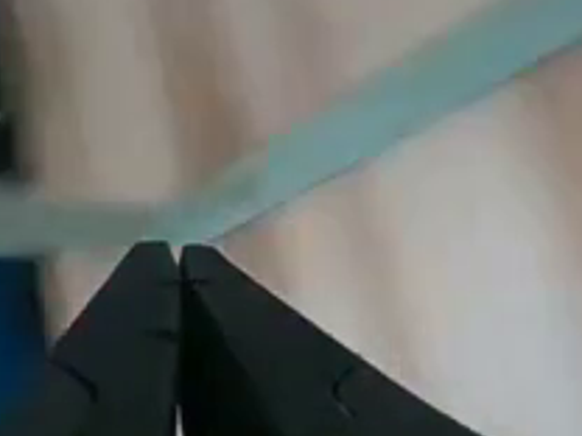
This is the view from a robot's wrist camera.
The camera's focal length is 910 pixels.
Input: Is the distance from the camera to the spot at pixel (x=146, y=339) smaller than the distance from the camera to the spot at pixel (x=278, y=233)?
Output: yes
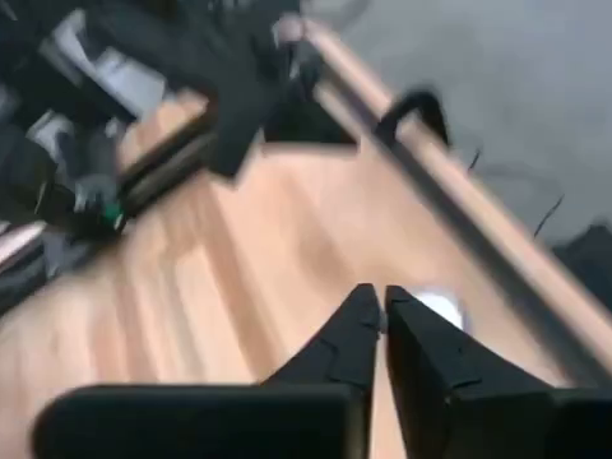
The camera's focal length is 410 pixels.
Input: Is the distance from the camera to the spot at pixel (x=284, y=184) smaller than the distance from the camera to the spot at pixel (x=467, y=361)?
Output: no
